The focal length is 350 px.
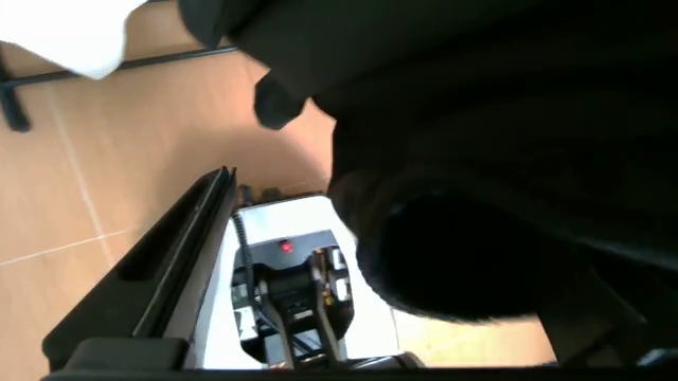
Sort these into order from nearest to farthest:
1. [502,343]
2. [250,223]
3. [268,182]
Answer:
1. [250,223]
2. [268,182]
3. [502,343]

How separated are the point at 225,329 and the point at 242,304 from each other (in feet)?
0.25

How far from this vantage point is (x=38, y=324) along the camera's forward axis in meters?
1.01

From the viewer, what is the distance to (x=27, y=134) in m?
0.94

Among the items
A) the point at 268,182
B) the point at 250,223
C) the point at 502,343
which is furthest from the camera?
the point at 502,343

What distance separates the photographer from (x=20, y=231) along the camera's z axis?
96.8 centimetres

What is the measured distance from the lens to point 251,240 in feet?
2.96

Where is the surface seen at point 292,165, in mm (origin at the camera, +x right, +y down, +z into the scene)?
(-146, -81, 1168)

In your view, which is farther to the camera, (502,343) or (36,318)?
(502,343)

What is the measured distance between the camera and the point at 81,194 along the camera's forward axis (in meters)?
1.00

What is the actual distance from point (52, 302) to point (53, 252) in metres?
0.15

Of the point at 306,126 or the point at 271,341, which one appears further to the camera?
the point at 306,126

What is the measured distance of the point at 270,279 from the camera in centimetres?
96.1

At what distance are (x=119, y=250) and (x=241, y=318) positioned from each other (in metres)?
0.45

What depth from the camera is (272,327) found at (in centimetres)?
95.0

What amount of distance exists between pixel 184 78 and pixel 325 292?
762 mm

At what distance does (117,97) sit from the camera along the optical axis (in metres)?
0.99

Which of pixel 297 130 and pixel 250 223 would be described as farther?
pixel 297 130

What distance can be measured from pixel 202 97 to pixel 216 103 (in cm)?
4.2

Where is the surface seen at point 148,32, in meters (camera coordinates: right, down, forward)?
(-0.541, -0.454, 0.994)

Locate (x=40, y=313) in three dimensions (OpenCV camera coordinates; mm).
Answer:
(-865, 364, 1005)

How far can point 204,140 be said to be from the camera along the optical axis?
1078 millimetres

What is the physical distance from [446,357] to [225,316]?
1071 millimetres
